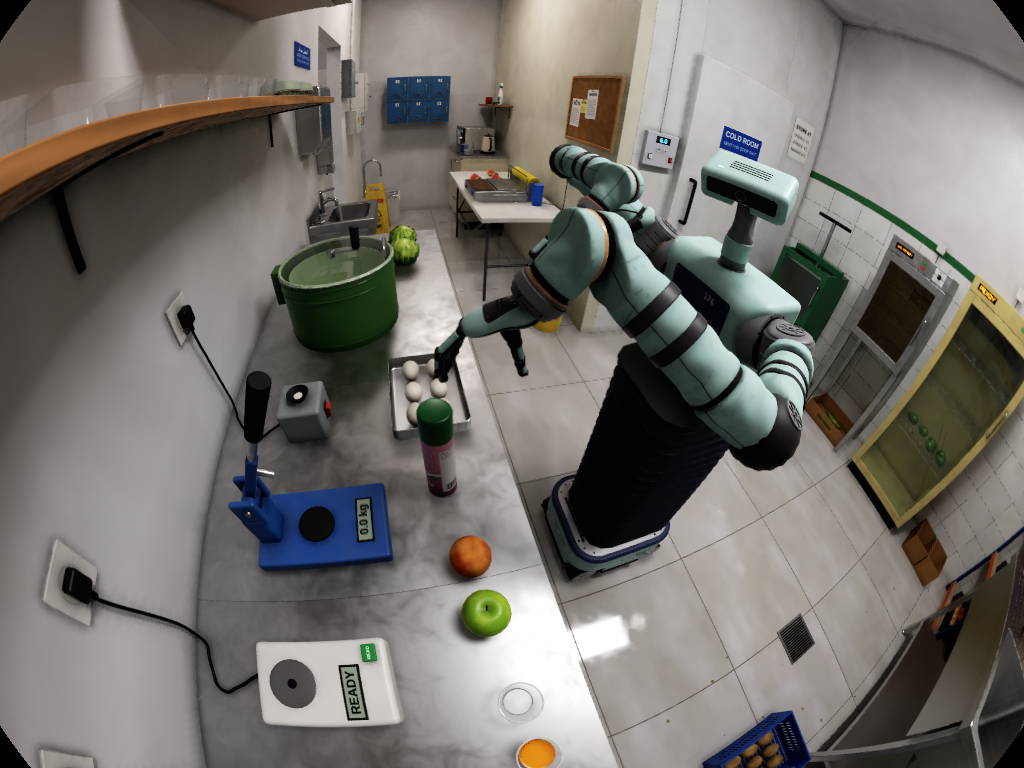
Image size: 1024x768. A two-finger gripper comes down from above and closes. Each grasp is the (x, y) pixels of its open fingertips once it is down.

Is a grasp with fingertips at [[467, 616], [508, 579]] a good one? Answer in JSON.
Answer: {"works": false, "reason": "finger_hits_object"}

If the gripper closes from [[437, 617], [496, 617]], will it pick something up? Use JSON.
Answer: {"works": false, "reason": "finger_hits_object"}

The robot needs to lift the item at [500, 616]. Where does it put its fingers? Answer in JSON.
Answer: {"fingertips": [[456, 610], [516, 617]]}

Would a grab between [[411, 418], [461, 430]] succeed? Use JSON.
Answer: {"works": true}

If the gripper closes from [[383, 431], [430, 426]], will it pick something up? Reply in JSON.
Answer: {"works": false, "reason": "finger_hits_object"}

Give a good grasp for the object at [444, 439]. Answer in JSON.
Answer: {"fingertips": [[411, 427], [459, 422]]}

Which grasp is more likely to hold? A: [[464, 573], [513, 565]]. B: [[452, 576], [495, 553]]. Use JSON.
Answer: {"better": "B", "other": "finger_hits_object"}

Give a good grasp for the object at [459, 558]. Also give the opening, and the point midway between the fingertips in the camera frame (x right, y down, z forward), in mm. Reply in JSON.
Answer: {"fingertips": [[444, 559], [497, 558]], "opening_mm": 85, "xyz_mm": [-66, 283, 551]}

